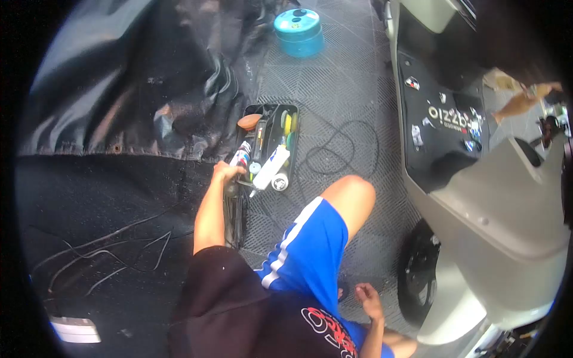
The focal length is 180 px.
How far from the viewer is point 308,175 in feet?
2.637

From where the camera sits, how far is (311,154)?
2.628ft

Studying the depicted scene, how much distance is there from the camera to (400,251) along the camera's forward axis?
0.715 meters

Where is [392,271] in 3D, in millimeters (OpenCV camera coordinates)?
(459, 421, 720)

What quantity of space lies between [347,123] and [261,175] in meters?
0.451

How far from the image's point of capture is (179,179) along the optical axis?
0.505 metres

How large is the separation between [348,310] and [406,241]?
45.2cm

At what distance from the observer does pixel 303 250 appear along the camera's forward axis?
1.303 feet

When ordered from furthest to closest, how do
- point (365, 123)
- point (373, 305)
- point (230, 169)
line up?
point (365, 123), point (230, 169), point (373, 305)

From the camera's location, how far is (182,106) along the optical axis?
41.7cm

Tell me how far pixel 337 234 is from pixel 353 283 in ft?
1.749

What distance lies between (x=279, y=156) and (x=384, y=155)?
0.463 m

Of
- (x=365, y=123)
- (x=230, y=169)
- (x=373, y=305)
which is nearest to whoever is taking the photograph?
(x=373, y=305)

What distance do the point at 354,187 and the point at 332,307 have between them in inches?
12.72

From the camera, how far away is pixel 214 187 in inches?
18.77

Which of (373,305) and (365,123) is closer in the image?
(373,305)

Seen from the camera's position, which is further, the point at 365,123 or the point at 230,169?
the point at 365,123

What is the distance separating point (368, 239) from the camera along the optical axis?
0.751 metres

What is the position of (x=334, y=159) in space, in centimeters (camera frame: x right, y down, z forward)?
(16.5, -10.5, 78.6)

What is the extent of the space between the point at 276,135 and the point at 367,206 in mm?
499

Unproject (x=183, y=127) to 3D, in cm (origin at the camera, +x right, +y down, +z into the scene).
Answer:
(-33.2, -16.5, 44.7)

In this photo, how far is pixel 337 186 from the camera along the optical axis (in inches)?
17.34

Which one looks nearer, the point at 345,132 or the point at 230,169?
the point at 230,169
